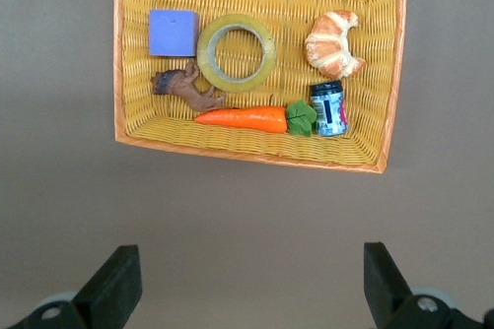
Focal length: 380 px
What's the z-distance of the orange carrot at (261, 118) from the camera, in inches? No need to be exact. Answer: Looks like 22 inches.
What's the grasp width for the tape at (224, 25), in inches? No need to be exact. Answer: My estimate is 4 inches.
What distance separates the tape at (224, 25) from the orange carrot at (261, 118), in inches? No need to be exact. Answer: Close to 6 inches.
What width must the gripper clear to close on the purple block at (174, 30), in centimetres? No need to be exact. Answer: Somewhere near 7 centimetres.
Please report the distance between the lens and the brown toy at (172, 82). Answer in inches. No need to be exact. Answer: 22 inches.
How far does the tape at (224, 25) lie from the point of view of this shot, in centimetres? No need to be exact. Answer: The tape at (224, 25) sits about 53 centimetres away.
